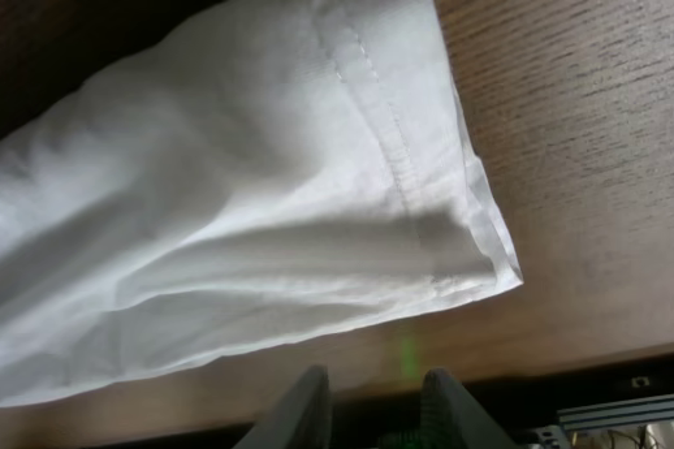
1. Is the white cloth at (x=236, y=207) right of the gripper or left of it?
left
2. Along the gripper's pointing direction, would the white cloth lie beyond a 0.03 m advance? Answer yes or no.
yes
